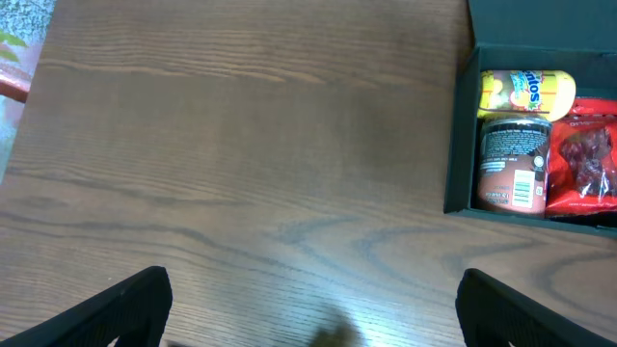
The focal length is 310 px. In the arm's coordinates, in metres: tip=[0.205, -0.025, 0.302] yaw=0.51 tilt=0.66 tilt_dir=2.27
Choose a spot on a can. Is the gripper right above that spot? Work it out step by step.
Can: pixel (513, 172)
Spot straight below the gripper: (344, 246)
Offset right in the image ≈ 0.175 m
Offset up in the image ≈ 0.080 m
Image right, in the arm's axes = (cos(yaw), sin(yaw)) = (cos(0.51), sin(0.51)) = (0.873, 0.488)
Image up, in the arm's axes = (-sin(yaw), cos(yaw)) = (-0.488, 0.873)
Move = offset right * image right + offset up * image up = 0.175 * (0.873, 0.488) + 0.080 * (-0.488, 0.873) = (0.114, 0.155) m
New position = tip + move = (0.205, -0.025) + (0.114, 0.155) = (0.319, 0.130) m
Distance to move = sqrt(0.114^2 + 0.155^2) = 0.192 m
Lined up (within 0.02 m)? 0.192 >= 0.02, so no
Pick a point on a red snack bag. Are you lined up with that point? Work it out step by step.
Red snack bag: pixel (583, 135)
Spot straight below the gripper: (344, 246)
Offset right in the image ≈ 0.263 m
Offset up in the image ≈ 0.123 m
Image right, in the arm's axes = (cos(yaw), sin(yaw)) = (cos(0.51), sin(0.51)) = (0.873, 0.488)
Image up, in the arm's axes = (-sin(yaw), cos(yaw)) = (-0.488, 0.873)
Move = offset right * image right + offset up * image up = 0.263 * (0.873, 0.488) + 0.123 * (-0.488, 0.873) = (0.170, 0.236) m
New position = tip + move = (0.205, -0.025) + (0.170, 0.236) = (0.375, 0.211) m
Distance to move = sqrt(0.170^2 + 0.236^2) = 0.291 m
Lined up (within 0.02 m)? 0.291 >= 0.02, so no
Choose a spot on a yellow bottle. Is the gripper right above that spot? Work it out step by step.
Yellow bottle: pixel (519, 92)
Spot straight below the gripper: (344, 246)
Offset right in the image ≈ 0.195 m
Offset up in the image ≈ 0.170 m
Image right, in the arm's axes = (cos(yaw), sin(yaw)) = (cos(0.51), sin(0.51)) = (0.873, 0.488)
Image up, in the arm's axes = (-sin(yaw), cos(yaw)) = (-0.488, 0.873)
Move = offset right * image right + offset up * image up = 0.195 * (0.873, 0.488) + 0.170 * (-0.488, 0.873) = (0.087, 0.244) m
New position = tip + move = (0.205, -0.025) + (0.087, 0.244) = (0.292, 0.219) m
Distance to move = sqrt(0.087^2 + 0.244^2) = 0.259 m
Lined up (within 0.02 m)? 0.259 >= 0.02, so no
